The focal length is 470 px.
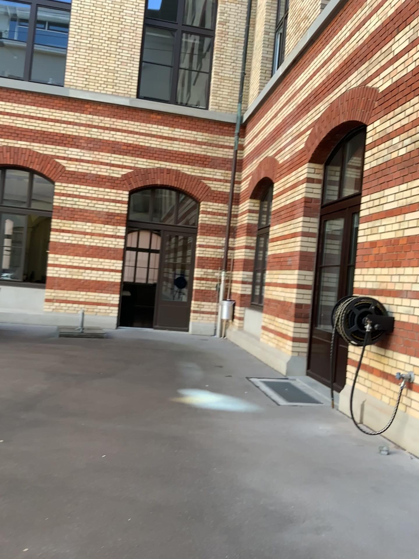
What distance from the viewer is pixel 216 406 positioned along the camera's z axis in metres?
4.87

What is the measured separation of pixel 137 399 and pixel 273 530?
2.57 metres

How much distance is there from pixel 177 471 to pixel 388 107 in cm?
397

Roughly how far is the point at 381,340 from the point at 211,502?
2498 millimetres

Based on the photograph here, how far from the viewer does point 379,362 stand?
453 centimetres

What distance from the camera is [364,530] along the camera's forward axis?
2.59 m

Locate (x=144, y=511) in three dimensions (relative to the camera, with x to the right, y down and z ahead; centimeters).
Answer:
(-38, 132, 265)

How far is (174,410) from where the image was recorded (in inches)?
182

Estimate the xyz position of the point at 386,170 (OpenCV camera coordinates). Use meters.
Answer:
(1.74, -1.06, 4.63)

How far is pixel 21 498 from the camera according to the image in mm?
2721

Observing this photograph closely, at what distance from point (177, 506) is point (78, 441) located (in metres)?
1.23

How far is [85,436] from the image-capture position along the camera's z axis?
3.74m

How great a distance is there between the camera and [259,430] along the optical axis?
4.18 m

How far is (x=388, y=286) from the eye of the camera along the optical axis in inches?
177

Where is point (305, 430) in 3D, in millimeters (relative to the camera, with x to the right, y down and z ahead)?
(865, 1385, 4254)

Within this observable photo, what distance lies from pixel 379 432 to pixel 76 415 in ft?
9.03

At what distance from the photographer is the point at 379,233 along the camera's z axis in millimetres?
4648
